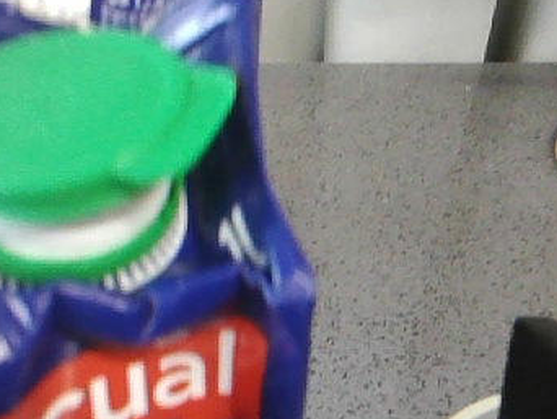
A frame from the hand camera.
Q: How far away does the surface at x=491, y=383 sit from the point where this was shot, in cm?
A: 32.6 centimeters
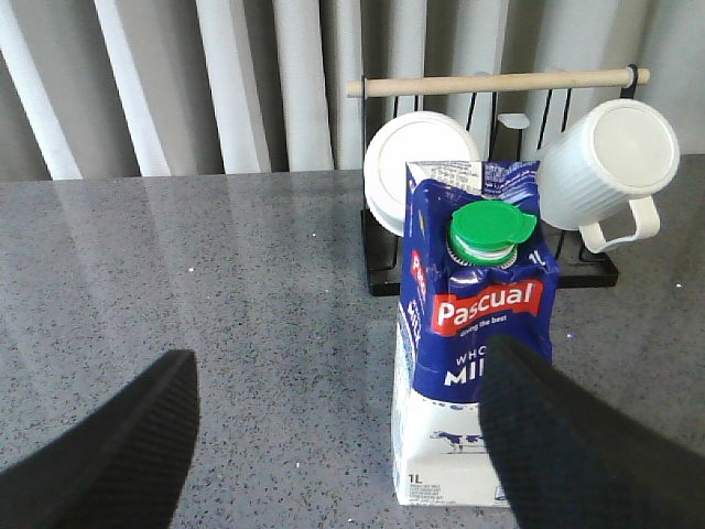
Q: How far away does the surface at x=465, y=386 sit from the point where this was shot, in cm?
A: 25.1 centimeters
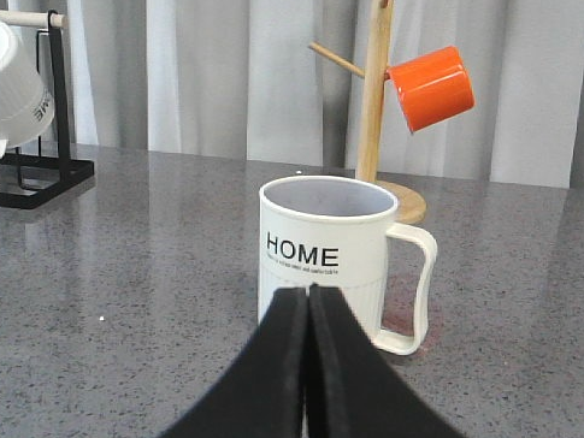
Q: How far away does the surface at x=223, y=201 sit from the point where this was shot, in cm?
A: 62.4 centimeters
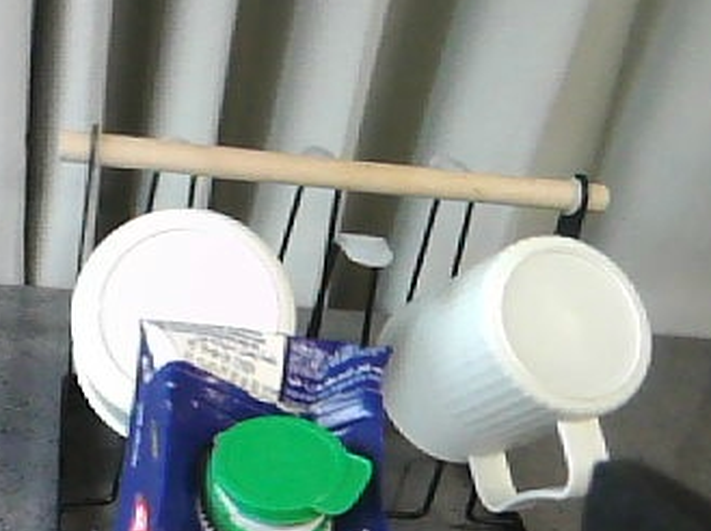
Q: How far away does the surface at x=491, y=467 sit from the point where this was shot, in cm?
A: 47.7 centimeters
